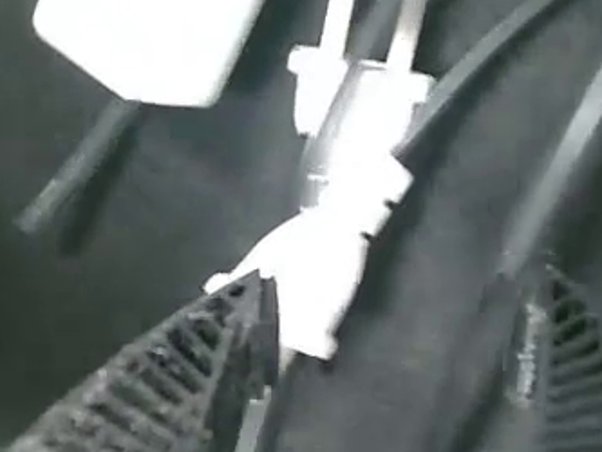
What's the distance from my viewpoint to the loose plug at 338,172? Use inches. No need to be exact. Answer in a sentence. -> The loose plug at 338,172 has a depth from the camera of 6in.
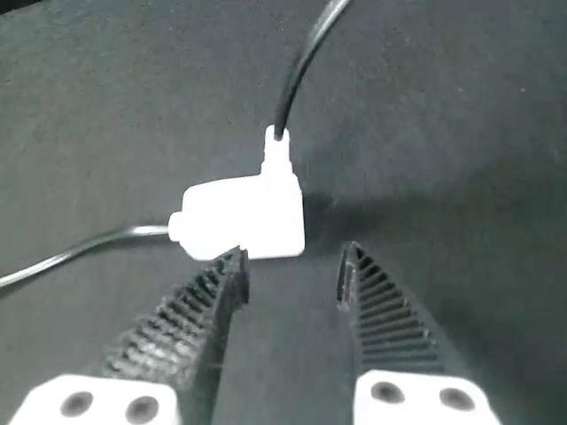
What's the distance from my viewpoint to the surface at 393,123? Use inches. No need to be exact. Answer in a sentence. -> The surface at 393,123 has a depth from the camera of 7in.
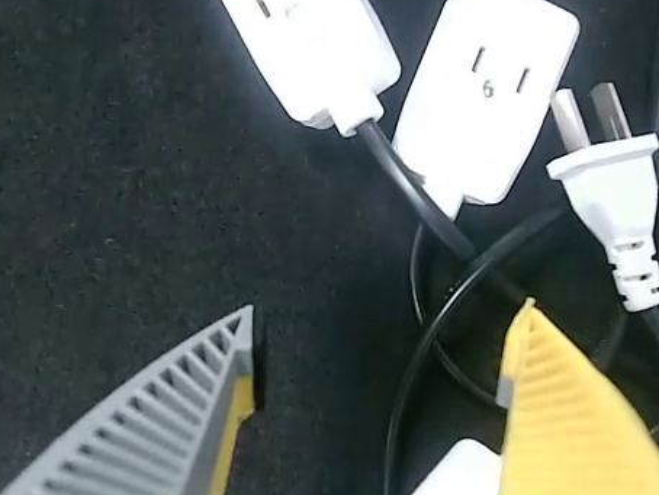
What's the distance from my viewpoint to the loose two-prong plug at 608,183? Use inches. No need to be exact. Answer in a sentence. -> The loose two-prong plug at 608,183 has a depth from the camera of 6in.
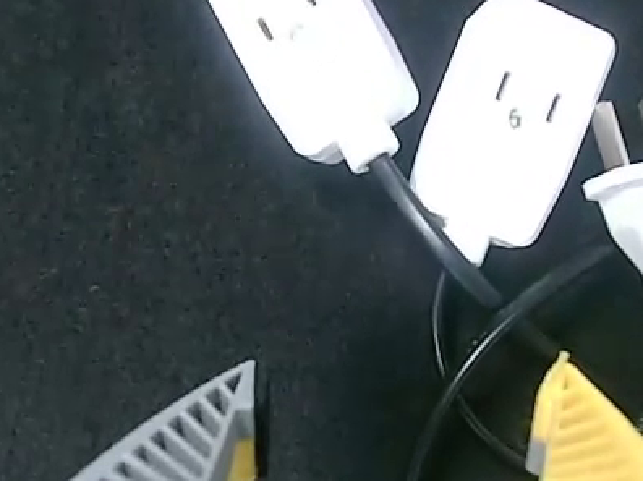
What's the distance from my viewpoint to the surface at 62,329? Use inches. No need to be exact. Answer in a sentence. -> The surface at 62,329 has a depth from the camera of 6in.
